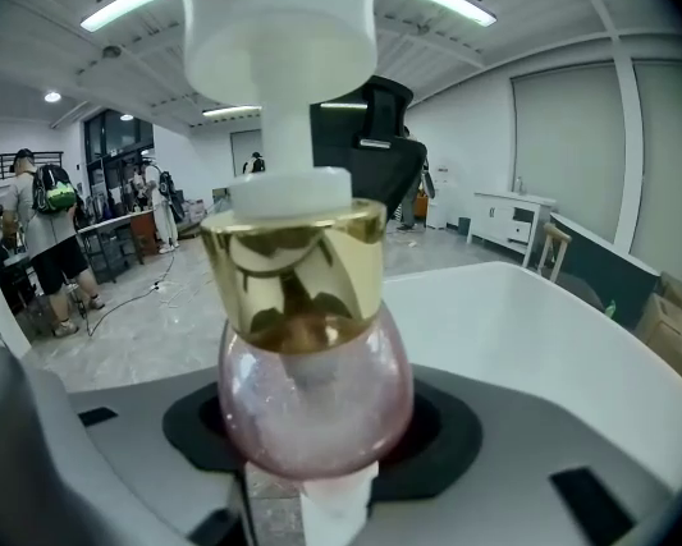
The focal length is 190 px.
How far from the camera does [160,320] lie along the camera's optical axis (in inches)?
42.34

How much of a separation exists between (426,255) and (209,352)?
7.658ft

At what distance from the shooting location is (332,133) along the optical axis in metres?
0.410

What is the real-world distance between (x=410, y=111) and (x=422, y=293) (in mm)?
5236

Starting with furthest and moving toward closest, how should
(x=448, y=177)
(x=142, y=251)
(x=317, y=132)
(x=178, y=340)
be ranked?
(x=448, y=177), (x=142, y=251), (x=178, y=340), (x=317, y=132)

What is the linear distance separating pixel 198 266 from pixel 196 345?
1.436 metres

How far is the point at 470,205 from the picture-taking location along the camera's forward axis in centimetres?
302.6

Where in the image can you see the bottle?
[296,324]

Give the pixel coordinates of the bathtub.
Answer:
(545, 324)

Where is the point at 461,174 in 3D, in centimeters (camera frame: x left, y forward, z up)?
(-222.1, 303.5, 175.0)

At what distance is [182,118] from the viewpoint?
2761 mm

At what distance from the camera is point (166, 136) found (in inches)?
126.48

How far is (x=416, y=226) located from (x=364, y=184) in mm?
3377

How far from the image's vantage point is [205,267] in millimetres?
1942

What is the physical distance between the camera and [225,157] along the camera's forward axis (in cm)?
413.6

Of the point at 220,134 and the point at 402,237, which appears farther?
the point at 220,134

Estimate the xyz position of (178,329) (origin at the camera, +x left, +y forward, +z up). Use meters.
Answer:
(1.088, 1.027, -0.398)

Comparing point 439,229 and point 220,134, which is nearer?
point 439,229

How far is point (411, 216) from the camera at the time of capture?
130.53 inches
